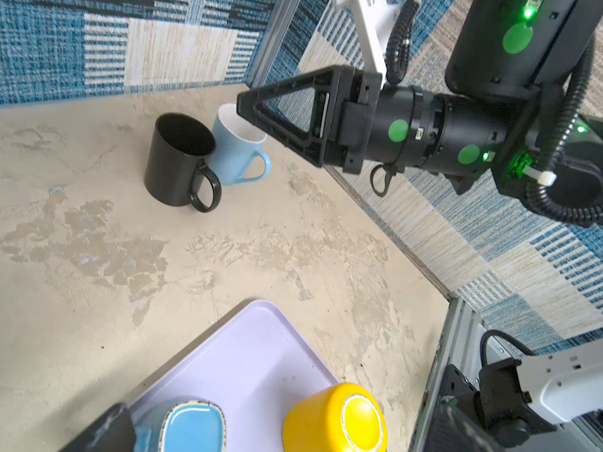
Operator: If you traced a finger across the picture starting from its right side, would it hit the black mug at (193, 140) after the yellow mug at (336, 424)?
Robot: yes
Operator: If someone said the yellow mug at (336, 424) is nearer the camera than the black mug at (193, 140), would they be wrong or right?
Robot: right
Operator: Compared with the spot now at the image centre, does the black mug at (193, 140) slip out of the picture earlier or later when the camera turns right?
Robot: earlier
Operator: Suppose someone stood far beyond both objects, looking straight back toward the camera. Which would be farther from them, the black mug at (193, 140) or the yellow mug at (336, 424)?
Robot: the yellow mug
